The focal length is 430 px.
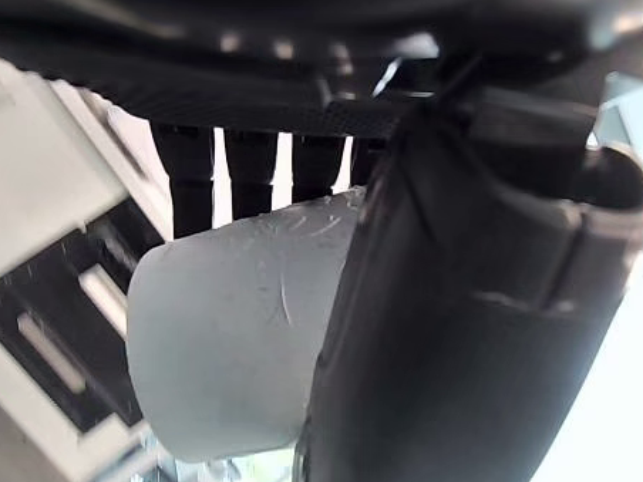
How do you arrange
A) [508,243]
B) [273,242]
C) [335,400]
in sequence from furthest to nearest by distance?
[273,242], [335,400], [508,243]

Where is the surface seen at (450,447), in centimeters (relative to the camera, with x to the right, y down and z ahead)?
(1.8, 2.8, 6.0)

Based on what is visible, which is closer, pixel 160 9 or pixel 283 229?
pixel 160 9

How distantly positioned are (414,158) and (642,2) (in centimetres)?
2.9

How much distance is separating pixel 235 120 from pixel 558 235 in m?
0.061

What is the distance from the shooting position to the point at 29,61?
6.0 cm

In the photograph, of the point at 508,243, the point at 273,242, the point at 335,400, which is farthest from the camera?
the point at 273,242

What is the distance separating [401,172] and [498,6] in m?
0.021

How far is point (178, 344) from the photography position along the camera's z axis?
9.7cm

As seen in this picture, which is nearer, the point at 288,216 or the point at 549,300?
the point at 549,300

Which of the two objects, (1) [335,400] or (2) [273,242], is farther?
(2) [273,242]

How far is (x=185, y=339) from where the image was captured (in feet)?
0.317

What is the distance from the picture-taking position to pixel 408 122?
0.185 ft

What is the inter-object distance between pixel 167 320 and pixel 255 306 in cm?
2.2

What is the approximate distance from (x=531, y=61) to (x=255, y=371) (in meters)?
0.075

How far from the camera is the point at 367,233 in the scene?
2.46 inches

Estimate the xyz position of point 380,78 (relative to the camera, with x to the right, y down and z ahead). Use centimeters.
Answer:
(0.8, -2.1, 5.6)

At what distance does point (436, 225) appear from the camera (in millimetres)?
51

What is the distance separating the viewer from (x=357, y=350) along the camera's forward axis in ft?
0.208

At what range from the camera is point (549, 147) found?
0.172 ft

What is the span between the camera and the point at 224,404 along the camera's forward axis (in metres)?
0.094

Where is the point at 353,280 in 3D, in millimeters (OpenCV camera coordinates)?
(5, 6, 65)
